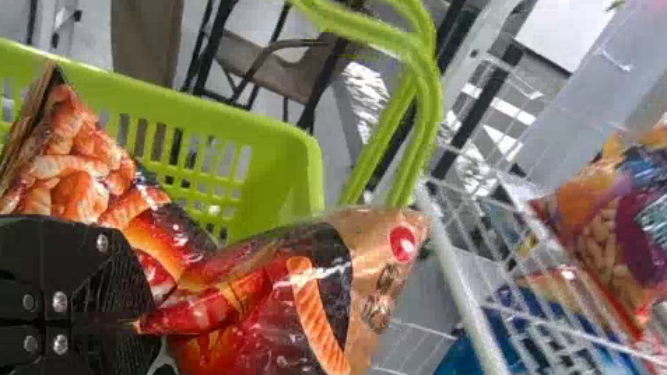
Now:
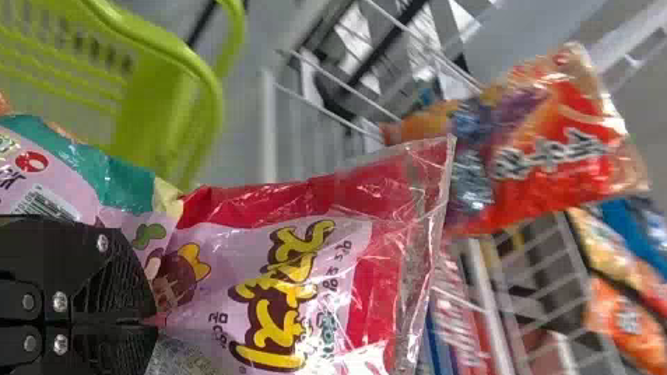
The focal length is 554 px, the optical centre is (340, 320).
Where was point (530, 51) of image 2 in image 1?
[587, 146]
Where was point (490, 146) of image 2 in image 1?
out of view
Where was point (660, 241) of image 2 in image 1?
out of view
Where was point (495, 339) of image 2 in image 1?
out of view
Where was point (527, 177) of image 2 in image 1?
out of view
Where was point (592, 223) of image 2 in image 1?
out of view
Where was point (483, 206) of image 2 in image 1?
out of view
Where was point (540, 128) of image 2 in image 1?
out of view
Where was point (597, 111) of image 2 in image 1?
out of view
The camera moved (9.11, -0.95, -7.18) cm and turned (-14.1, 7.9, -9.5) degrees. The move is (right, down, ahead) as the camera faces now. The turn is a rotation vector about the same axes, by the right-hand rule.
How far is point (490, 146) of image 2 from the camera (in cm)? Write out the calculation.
Same point in image 1: out of view, so can't triangulate
Depth: about 47.9 cm
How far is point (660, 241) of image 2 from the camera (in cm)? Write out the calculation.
Same point in image 1: out of view, so can't triangulate
Depth: about 162.4 cm
